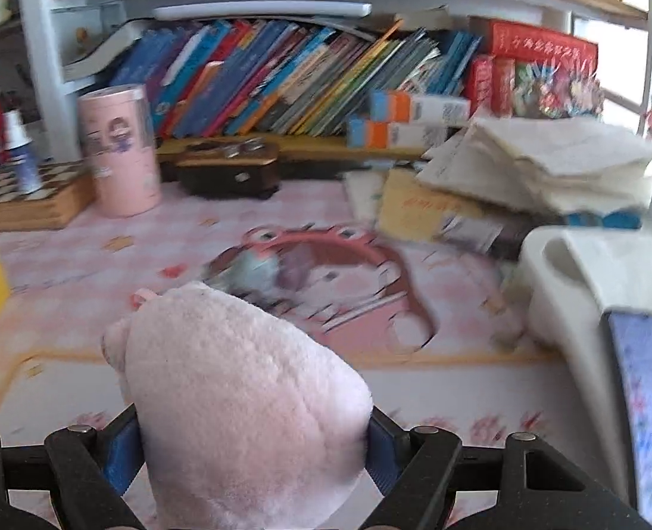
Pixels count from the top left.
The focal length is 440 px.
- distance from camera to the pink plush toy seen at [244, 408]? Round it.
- About 0.11m.
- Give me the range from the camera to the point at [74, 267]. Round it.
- About 0.42m.
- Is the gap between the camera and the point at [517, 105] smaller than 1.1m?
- Yes.
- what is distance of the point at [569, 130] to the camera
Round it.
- About 0.53m.
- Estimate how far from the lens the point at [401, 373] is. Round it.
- About 0.31m.
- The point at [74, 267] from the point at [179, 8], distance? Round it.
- About 0.39m.
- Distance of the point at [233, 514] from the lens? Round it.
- About 0.10m.
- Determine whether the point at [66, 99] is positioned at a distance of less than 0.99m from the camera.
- Yes.
